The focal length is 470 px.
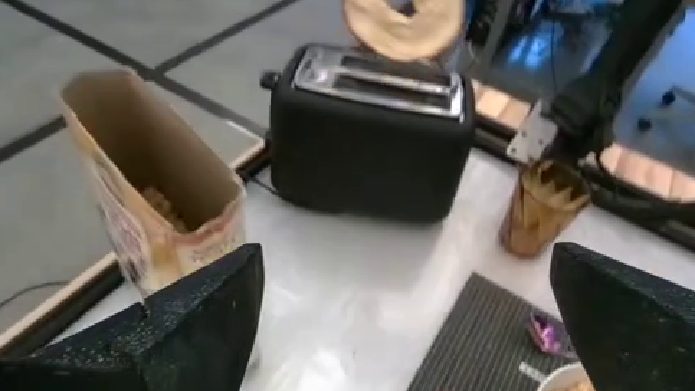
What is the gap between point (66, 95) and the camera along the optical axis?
341mm

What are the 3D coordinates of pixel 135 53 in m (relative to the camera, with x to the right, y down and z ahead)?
(-0.963, -0.648, 2.143)

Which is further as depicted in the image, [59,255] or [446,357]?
[59,255]

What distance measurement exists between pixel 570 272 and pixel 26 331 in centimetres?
53.2

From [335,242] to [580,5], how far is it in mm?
2701

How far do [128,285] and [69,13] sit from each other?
2339mm

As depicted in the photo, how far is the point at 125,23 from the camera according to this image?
2.304 meters

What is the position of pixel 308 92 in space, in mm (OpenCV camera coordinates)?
(-42, -114, 515)

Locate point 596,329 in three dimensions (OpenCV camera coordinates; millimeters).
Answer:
(48, 26, 87)

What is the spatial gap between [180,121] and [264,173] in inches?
13.18

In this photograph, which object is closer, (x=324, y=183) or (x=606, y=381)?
(x=606, y=381)

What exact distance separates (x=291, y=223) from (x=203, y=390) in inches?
21.31

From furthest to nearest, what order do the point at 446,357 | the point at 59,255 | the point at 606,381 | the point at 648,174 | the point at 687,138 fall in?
the point at 687,138 → the point at 59,255 → the point at 648,174 → the point at 446,357 → the point at 606,381

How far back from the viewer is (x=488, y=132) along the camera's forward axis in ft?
2.626

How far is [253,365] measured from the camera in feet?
1.602

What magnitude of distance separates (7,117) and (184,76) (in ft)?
2.170

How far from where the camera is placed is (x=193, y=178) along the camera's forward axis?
1.135 ft

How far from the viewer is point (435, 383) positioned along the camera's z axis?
0.493 metres

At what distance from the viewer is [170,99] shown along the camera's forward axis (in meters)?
1.921

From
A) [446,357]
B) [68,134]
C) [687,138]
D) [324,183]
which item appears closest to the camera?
[446,357]

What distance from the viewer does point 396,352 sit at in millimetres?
512

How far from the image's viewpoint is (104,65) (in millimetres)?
2053

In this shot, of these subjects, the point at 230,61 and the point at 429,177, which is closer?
the point at 429,177
